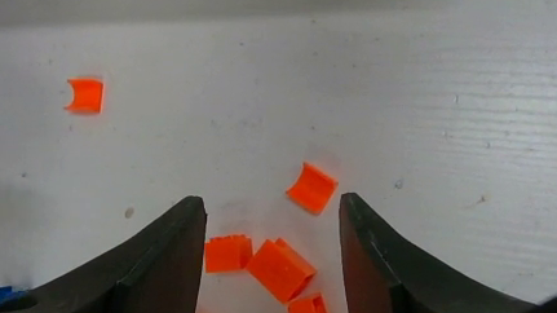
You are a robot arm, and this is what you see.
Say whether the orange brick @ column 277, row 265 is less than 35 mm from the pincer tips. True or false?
false
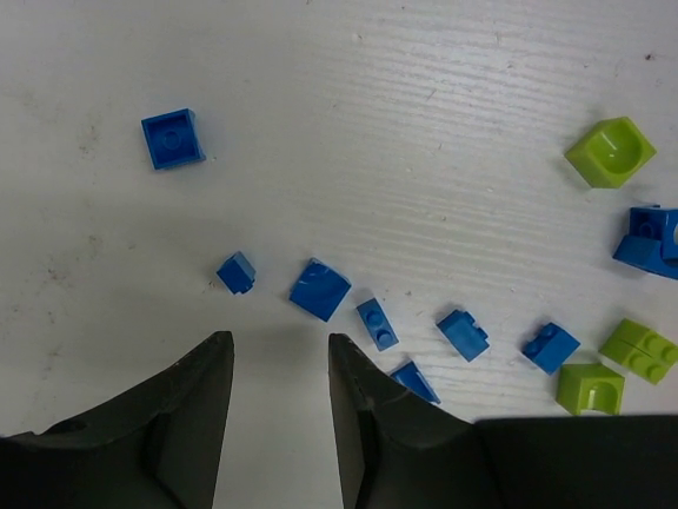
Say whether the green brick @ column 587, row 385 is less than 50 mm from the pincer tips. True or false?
false
